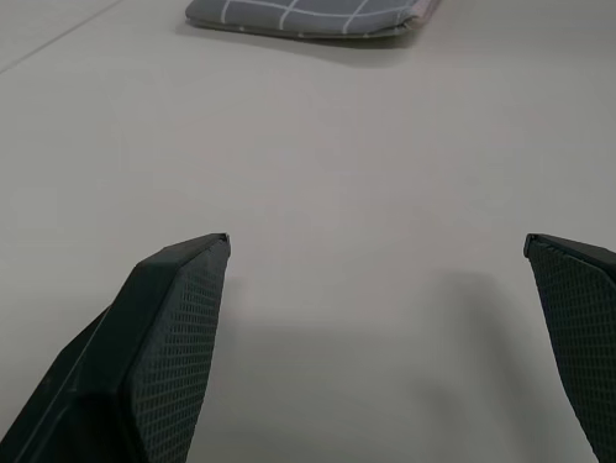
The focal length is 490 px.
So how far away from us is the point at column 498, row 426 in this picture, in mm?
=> 100 millimeters
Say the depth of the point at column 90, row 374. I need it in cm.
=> 6.1 centimeters
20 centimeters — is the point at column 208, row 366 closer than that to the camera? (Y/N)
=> Y
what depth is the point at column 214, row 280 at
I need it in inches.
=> 3.8 inches
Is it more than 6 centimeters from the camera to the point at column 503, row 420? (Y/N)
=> Y
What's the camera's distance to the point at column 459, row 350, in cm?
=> 11.4 centimeters
